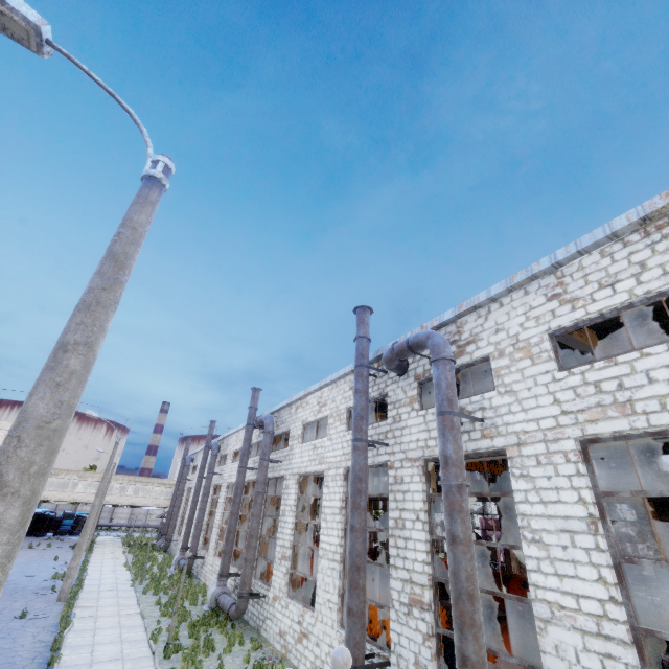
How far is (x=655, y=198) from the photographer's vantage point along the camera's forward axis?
6.82 m

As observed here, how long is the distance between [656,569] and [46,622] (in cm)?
3076

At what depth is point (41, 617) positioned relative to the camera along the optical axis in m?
15.7

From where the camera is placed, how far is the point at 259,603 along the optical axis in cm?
1675

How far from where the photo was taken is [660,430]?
5.98 metres

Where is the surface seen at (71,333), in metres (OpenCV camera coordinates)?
(-2.26, 0.00, 2.87)

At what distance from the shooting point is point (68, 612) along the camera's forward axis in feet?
52.9

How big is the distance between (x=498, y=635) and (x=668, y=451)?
16938mm

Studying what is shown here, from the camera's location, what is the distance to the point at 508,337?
29.7ft

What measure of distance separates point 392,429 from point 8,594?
24818 millimetres

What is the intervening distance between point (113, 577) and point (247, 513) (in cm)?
1273

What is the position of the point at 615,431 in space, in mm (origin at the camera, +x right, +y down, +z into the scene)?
(5421, 1868, 6461)

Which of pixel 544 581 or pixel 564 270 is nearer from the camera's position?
pixel 544 581

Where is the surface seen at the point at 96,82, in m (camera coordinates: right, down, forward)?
(-2.92, -3.10, 4.10)

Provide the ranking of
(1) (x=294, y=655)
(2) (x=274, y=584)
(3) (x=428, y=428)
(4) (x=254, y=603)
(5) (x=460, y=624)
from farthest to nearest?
(4) (x=254, y=603) → (2) (x=274, y=584) → (1) (x=294, y=655) → (3) (x=428, y=428) → (5) (x=460, y=624)

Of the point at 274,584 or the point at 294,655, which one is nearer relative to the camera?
the point at 294,655

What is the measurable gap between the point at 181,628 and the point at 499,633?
14.4 metres

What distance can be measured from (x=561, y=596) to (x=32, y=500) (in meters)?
8.58

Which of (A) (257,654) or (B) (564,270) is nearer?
(B) (564,270)

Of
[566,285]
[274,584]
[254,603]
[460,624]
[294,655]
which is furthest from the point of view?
[254,603]

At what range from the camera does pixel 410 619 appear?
9.12m

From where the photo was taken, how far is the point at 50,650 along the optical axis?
12.5 metres

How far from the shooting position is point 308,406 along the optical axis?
1855 centimetres
